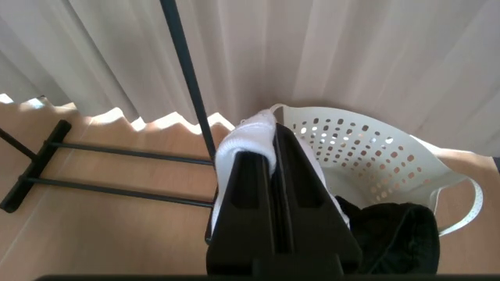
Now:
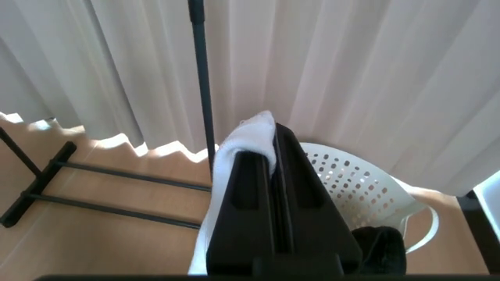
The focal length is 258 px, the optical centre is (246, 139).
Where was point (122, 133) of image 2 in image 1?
[116, 108]
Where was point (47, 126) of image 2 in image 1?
[39, 104]
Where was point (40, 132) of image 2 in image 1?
[33, 111]
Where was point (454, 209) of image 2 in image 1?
[490, 171]
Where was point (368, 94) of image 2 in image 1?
[392, 42]
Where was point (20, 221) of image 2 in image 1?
[21, 206]
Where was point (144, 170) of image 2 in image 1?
[143, 146]
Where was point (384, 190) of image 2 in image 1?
[410, 157]
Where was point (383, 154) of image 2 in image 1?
[407, 115]
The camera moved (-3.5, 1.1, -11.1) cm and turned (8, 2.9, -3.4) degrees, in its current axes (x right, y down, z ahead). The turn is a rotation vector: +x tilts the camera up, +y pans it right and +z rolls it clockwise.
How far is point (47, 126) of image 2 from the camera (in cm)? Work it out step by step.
Same point in image 1: (39, 104)
Lens distortion: small
Corrected for the turn = (39, 104) rotated by (-8, -2.9, 3.4) degrees = (21, 127)
Parallax in x = 21 - 47 = -26 px
Pixels from centre = 21 - 246 = -225 px
Depth = (focal length * move right - pixels from centre * move ahead) / parallax = (258 * (-3.5) - (-225) * (-11.1)) / (-26) = (-903 - 2497.5) / (-26) = -3400.5 / (-26) = 130.8 cm
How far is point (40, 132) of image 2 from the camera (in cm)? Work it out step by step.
Same point in image 1: (33, 111)
Lens distortion: small
Corrected for the turn = (33, 111) rotated by (-8, -2.9, 3.4) degrees = (13, 133)
Parallax in x = 13 - 40 = -27 px
Pixels from centre = 13 - 246 = -233 px
Depth = (focal length * move right - pixels from centre * move ahead) / parallax = (258 * (-3.5) - (-233) * (-11.1)) / (-27) = (-903 - 2586.3) / (-27) = -3489.3 / (-27) = 129.2 cm
